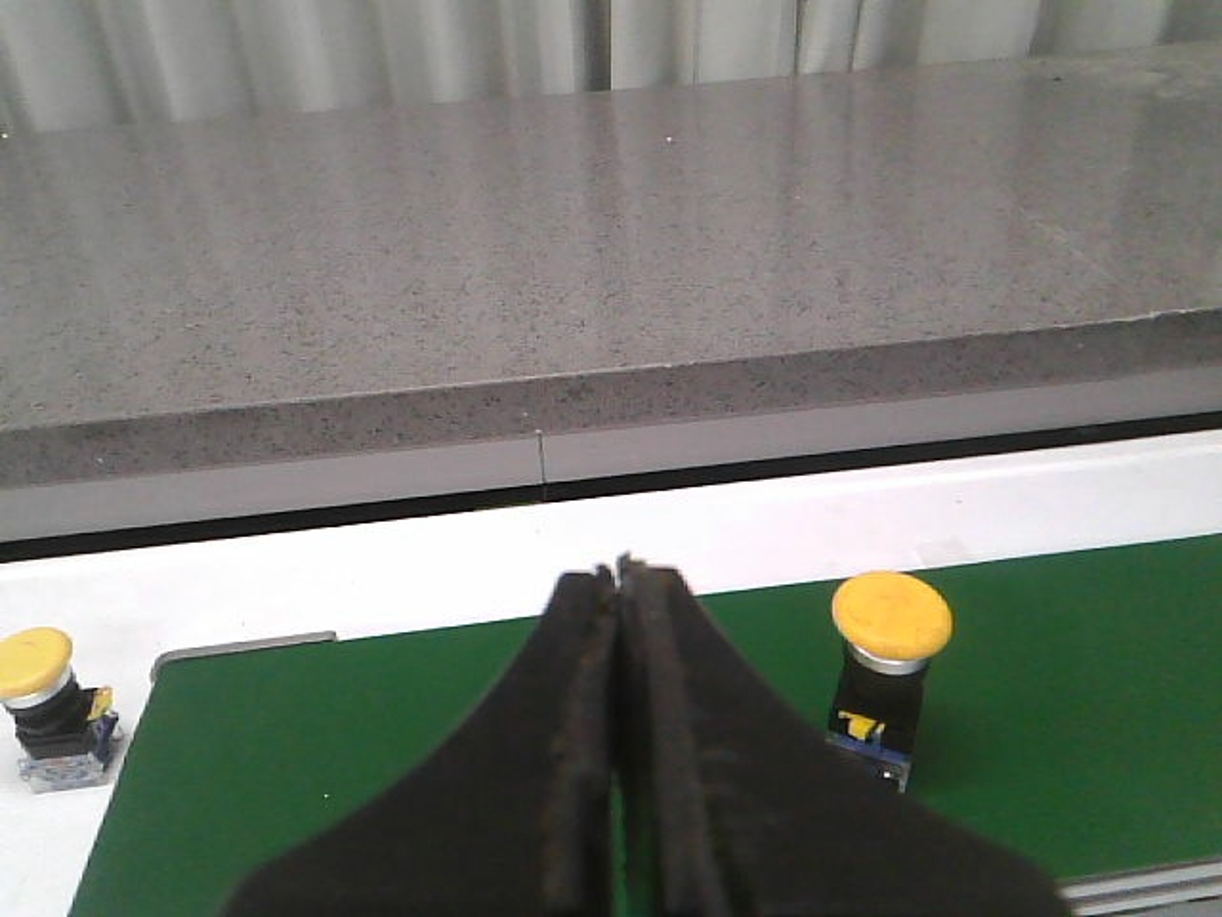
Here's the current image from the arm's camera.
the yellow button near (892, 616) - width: 1.5 inches
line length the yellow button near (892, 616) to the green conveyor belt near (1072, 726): 4.3 inches
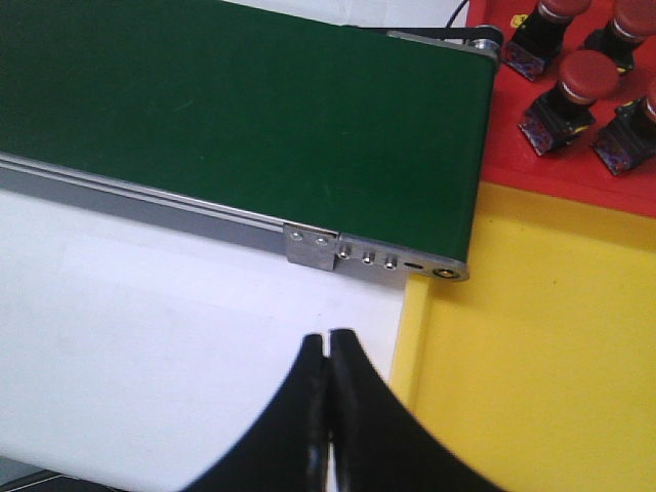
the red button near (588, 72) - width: 1.4 inches
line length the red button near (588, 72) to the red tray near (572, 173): 3.4 inches
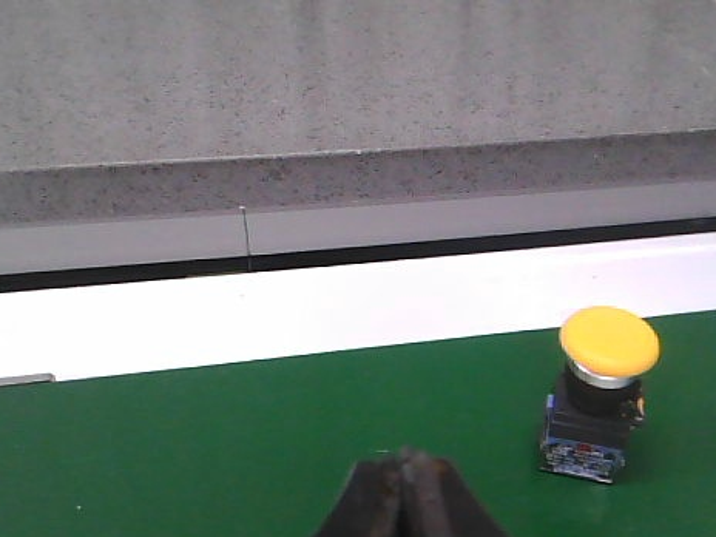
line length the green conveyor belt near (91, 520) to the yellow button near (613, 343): 8.9 inches
